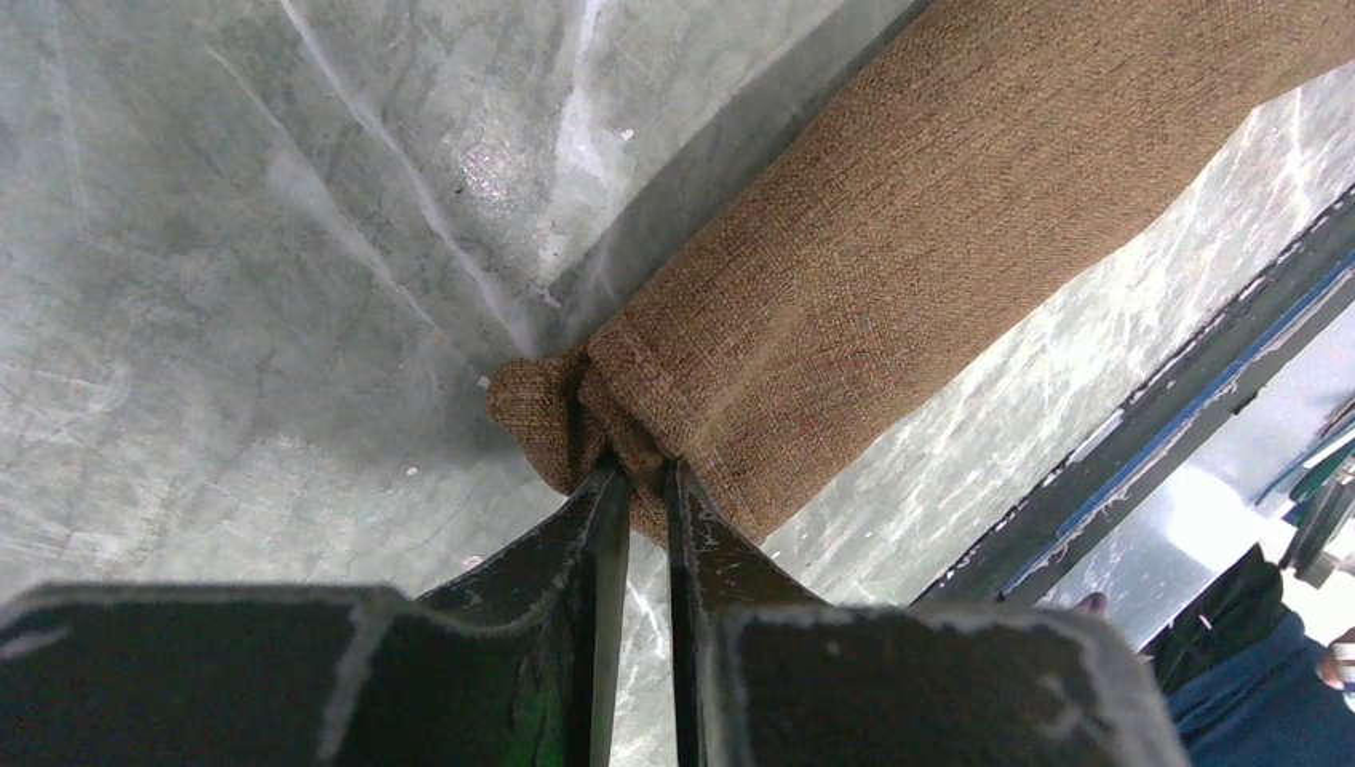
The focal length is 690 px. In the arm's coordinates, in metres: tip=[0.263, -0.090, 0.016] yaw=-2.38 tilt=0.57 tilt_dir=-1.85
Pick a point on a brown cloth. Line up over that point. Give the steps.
Brown cloth: pixel (1033, 120)
Spot straight below the gripper: (624, 438)
Gap right in the picture ≈ 0.071 m
Gap up in the picture ≈ 0.069 m
Picture right, in the arm's axes = (cos(yaw), sin(yaw)) = (cos(-2.38), sin(-2.38)) = (-0.724, -0.690)
Picture up, in the arm's axes = (-sin(yaw), cos(yaw)) = (0.690, -0.724)
Move = gap right * picture right + gap up * picture up = 0.071 * (-0.724, -0.690) + 0.069 * (0.690, -0.724) = (-0.004, -0.099) m
New position = tip + move = (0.263, -0.090) + (-0.004, -0.099) = (0.259, -0.189) m
Length of the move = sqrt((-0.004)^2 + (-0.099)^2) = 0.099 m
Lined up before moving (within 0.02 m)? 0.099 >= 0.02, so no
